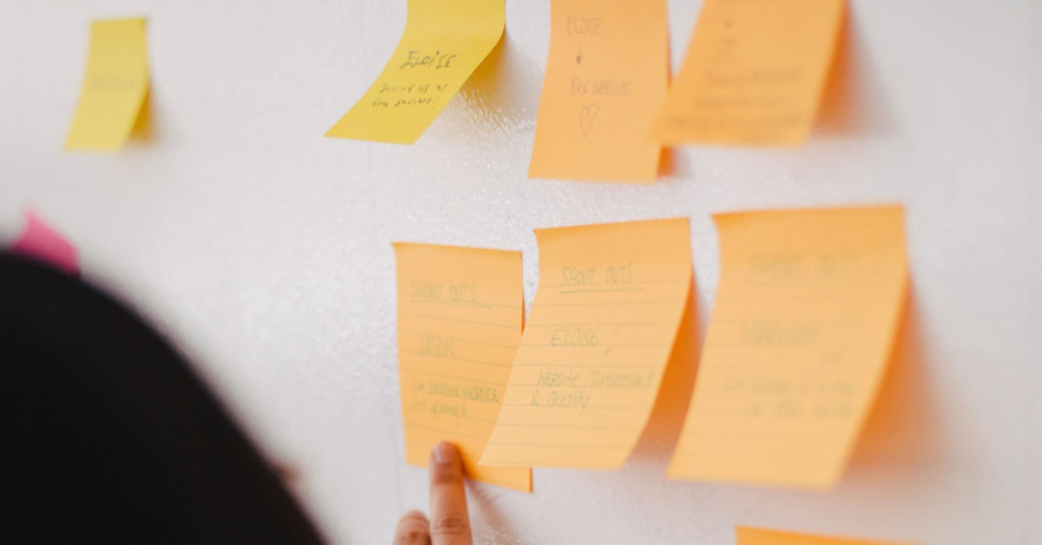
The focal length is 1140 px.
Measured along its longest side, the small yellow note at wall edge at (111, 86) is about 7.2 centimeters.
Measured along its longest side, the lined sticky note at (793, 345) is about 9.9 centimeters.
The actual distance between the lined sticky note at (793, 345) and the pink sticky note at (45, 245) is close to 46.2 centimeters.
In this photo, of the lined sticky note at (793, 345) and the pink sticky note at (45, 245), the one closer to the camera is the lined sticky note.
